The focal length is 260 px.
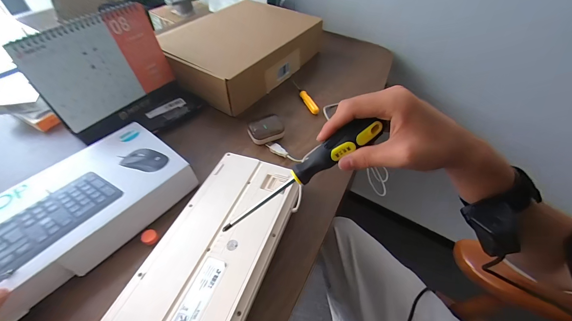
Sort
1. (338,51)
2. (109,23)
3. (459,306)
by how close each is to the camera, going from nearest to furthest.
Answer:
(109,23) → (459,306) → (338,51)

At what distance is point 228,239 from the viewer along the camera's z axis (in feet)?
1.042

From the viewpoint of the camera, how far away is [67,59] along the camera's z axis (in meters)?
0.411

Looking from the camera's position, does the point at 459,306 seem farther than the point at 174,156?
Yes

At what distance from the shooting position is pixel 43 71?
393 millimetres

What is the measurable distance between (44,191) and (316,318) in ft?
3.000

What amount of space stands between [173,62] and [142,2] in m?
0.846

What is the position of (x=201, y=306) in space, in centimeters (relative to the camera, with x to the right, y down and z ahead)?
(-8.9, 15.4, 27.0)

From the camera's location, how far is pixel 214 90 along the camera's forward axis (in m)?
0.509

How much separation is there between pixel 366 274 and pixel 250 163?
330mm

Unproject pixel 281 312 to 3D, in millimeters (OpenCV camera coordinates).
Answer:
(-6, 173, 294)

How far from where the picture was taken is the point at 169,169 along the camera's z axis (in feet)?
1.259

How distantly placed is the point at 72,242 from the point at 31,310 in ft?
0.269

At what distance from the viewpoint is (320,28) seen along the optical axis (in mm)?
649

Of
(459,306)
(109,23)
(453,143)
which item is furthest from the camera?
(459,306)

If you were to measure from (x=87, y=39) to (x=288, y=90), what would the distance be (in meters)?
0.377

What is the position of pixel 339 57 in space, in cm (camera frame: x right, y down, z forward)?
(15.3, -29.3, 73.0)

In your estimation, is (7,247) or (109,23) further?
(109,23)

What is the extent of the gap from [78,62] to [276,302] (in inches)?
18.89

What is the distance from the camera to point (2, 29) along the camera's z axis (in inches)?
41.87

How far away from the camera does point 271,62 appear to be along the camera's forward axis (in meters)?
0.553

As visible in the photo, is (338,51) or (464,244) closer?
(464,244)

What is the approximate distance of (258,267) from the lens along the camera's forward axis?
304mm
